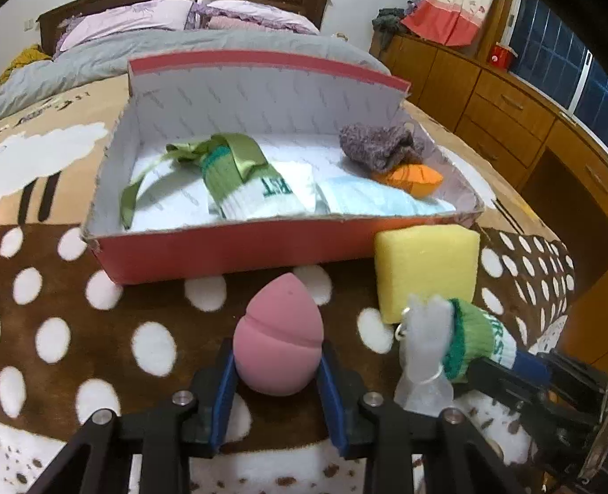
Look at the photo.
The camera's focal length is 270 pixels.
Can you tell if the spot at pixel 176,59 is more than 35 cm away from the camera? Answer: No.
From the camera's point of view, is the spot at pixel 163,291 or the spot at pixel 138,214 farther away? Answer: The spot at pixel 138,214.
Can you see whether the spot at pixel 334,244 or the spot at pixel 93,359 is farther from the camera? Answer: The spot at pixel 334,244.
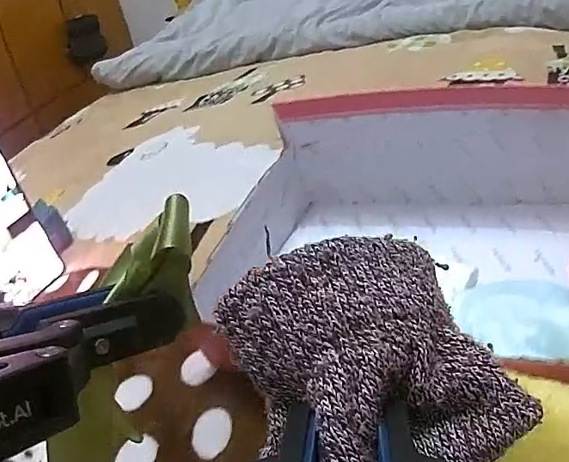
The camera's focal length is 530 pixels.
Can you tell if the spot at pixel 414,396 is more than 6 cm away from the camera? Answer: Yes.
From the camera's point of view, is the spot at pixel 406,33 or the spot at pixel 510,366 farther away? Answer: The spot at pixel 406,33.
Can you see whether the spot at pixel 130,48 or the spot at pixel 190,15 is farther from the camera? Answer: The spot at pixel 130,48.
